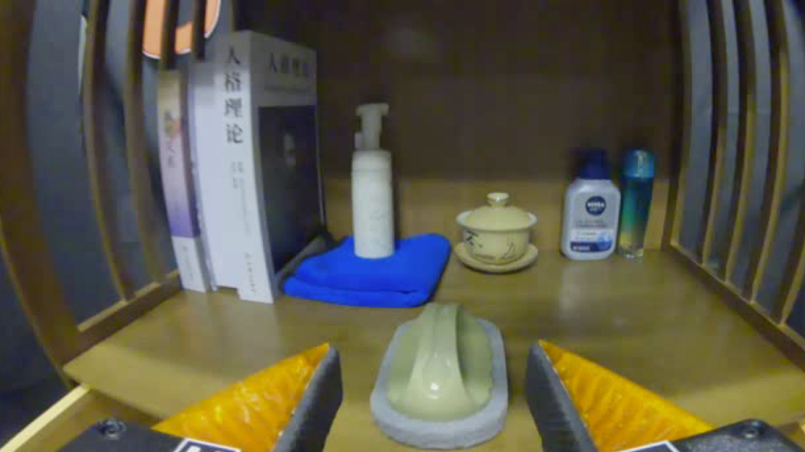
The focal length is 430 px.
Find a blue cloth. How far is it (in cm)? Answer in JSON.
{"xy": [336, 279], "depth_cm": 36.2}
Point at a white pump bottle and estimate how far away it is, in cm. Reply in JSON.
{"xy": [371, 160], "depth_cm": 44.1}
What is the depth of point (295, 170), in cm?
41.0
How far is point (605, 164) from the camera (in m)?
0.430
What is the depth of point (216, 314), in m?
0.314
